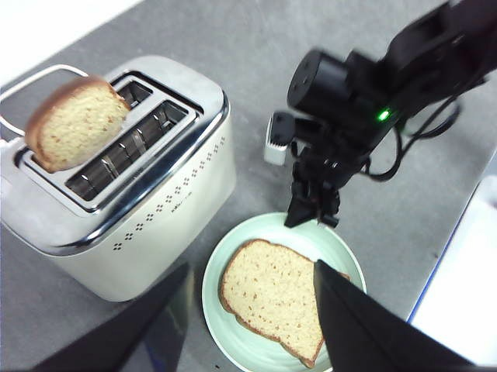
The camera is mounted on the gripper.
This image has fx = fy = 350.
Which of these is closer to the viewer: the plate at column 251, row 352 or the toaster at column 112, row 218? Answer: toaster
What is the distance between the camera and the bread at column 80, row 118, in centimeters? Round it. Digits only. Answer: 35
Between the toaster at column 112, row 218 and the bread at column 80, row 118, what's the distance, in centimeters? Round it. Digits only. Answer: 11
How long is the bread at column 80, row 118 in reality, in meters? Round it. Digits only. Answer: 0.10
